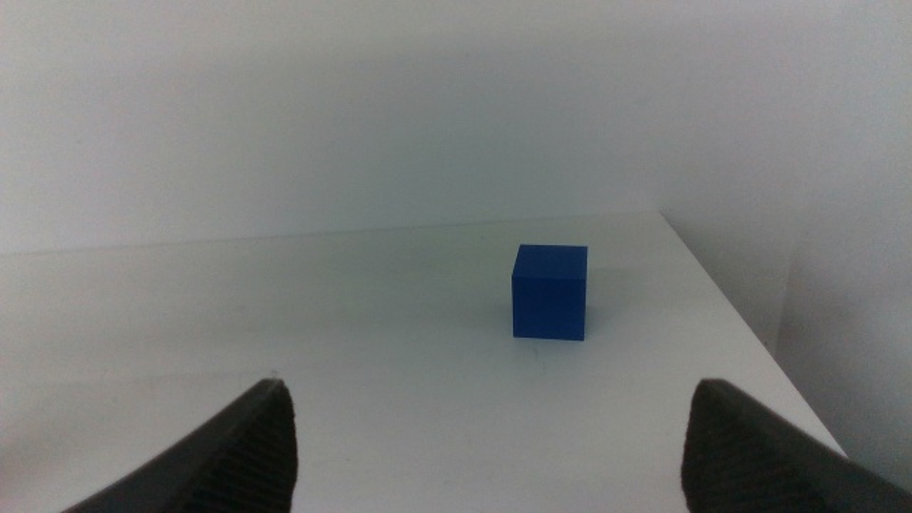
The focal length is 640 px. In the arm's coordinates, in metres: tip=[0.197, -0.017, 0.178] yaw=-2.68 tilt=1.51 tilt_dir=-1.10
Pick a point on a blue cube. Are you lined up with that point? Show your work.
Blue cube: at (550, 291)
Going straight down, the gripper lands: below the picture
Gap right in the picture ~ 0.050 m
Gap up in the picture ~ 0.300 m
Picture right, in the arm's axes = (cos(yaw), sin(yaw)) = (cos(-2.68), sin(-2.68)) = (-0.895, -0.445)
Picture up, in the arm's axes = (-sin(yaw), cos(yaw)) = (0.445, -0.895)
Move = gap right * picture right + gap up * picture up = 0.050 * (-0.895, -0.445) + 0.300 * (0.445, -0.895) = (0.089, -0.291) m
New position = tip + move = (0.197, -0.017) + (0.089, -0.291) = (0.286, -0.308) m
Length of the move = sqrt(0.089**2 + (-0.291)**2) = 0.304 m
Lined up (within 0.02 m)? 0.304 >= 0.02, so no
